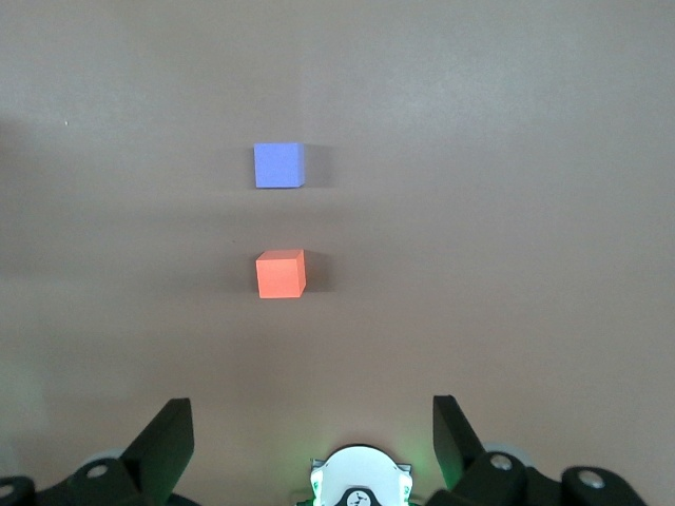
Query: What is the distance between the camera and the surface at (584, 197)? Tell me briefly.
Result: Looks like 60.0 centimeters.
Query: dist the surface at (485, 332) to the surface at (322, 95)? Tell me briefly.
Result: Straight line: 45.4 centimeters.
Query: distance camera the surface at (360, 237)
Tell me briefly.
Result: The depth is 64.5 centimeters.
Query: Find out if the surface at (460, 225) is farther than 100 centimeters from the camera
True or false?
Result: false
